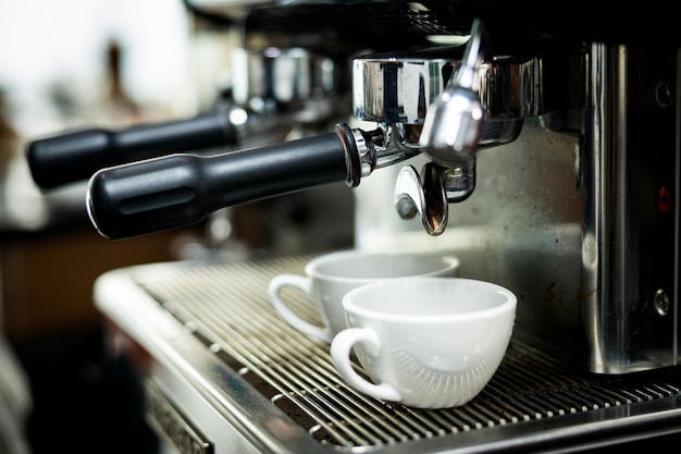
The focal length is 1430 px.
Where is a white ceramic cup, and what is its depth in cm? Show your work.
Position in the image: (350, 278)
Edge pixels: (274, 306), (457, 258)
Span in the image = √((457 − 274)² + (306 − 258)²) = 189 px
Real span ≈ 10.7 cm
Depth = focal length × real span / span in the image = 1430 × 10.7 / 189 = 81.0 cm
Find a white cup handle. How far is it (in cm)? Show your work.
Position in the image: (348, 369)
Edge pixels: (341, 331), (383, 400)
Span in the image = √((383 − 341)² + (400 − 331)²) = 81 px
Real span ≈ 3.8 cm
Depth = focal length × real span / span in the image = 1430 × 3.8 / 81 = 67.1 cm
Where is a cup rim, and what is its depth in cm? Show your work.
Position in the image: (430, 319)
Edge pixels: (343, 302), (517, 299)
Span in the image = √((517 − 343)² + (302 − 299)²) = 174 px
Real span ≈ 8.4 cm
Depth = focal length × real span / span in the image = 1430 × 8.4 / 174 = 69.0 cm
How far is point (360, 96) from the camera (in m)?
0.700
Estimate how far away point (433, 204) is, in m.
0.709
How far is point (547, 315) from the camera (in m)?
0.755
